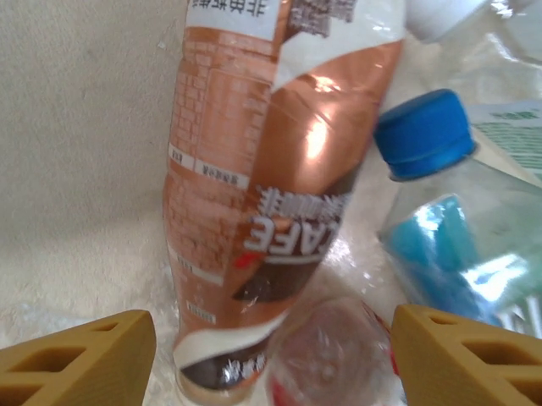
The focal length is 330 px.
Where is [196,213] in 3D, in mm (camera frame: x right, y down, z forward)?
(-19, 3, 87)

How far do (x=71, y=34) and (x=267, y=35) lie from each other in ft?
0.280

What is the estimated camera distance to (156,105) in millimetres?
125

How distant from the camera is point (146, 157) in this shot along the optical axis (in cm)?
12.9

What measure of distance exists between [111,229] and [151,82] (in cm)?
6.0

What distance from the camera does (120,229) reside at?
0.437ft

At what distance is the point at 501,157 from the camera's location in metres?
0.155

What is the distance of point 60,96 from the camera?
0.119 meters

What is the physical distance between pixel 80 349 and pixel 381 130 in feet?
0.353

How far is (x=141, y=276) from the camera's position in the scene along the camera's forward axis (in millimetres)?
139

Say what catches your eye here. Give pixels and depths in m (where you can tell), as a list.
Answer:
- clear red-labelled bottle [339,356]
- blue-capped bottle [423,136]: 0.107 m

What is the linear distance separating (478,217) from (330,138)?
0.241 ft

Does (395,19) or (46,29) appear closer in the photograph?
(395,19)

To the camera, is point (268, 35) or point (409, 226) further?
point (409, 226)

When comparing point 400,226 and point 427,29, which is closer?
point 427,29

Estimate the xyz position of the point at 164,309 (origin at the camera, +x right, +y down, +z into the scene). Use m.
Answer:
(-0.045, 0.048, 0.144)

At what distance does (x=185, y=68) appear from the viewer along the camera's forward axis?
8.3cm

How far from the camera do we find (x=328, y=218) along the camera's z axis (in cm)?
8.7
